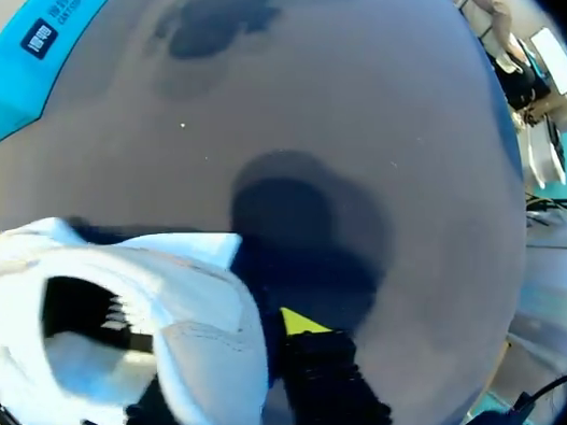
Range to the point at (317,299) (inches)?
Close to 5.8 in.
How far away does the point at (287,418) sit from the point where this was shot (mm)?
It's 137 mm away.
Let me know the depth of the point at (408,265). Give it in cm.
Estimated at 15.1 cm.
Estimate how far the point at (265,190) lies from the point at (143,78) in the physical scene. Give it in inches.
~6.3 in
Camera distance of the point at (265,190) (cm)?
Around 15.1 cm.
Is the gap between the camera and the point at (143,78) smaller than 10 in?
yes
